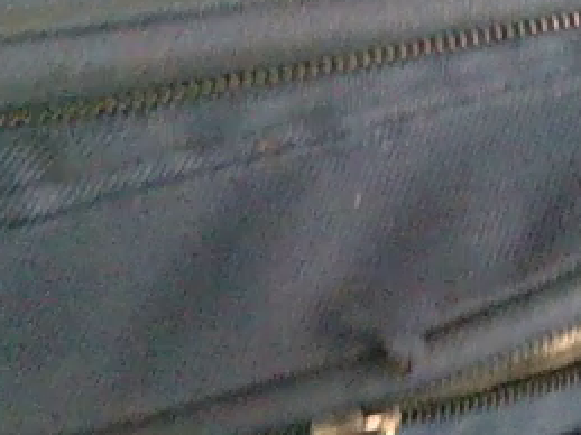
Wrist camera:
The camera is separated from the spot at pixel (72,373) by 12 centimetres.
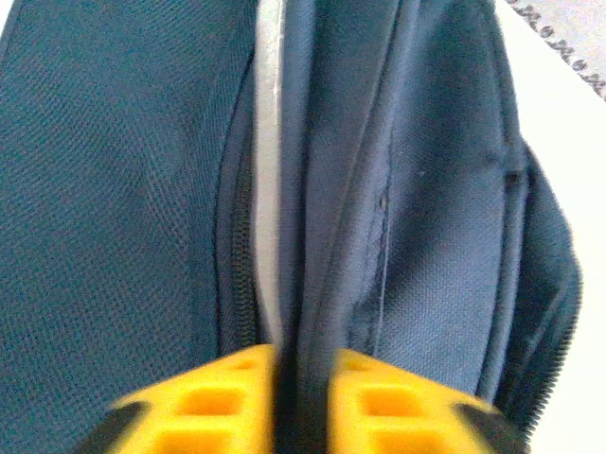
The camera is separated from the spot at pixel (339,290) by 8 centimetres.
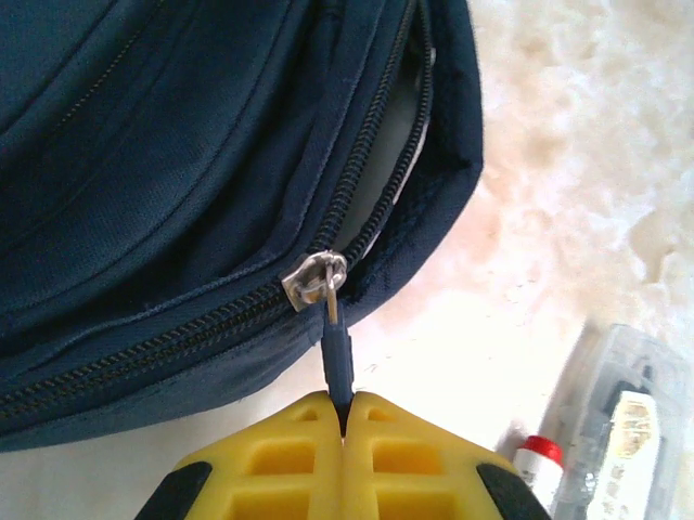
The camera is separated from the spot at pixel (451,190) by 12 centimetres.
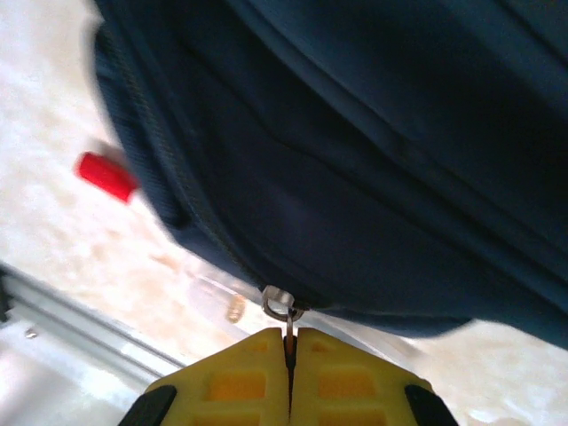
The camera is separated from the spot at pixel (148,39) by 14 centimetres.
